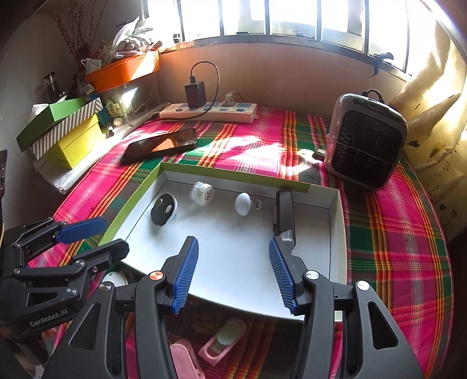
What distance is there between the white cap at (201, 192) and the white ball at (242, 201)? 4.9 cm
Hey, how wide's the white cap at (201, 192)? 2.8 cm
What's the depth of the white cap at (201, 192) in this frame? 20.9 cm
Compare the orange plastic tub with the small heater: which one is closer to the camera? the small heater
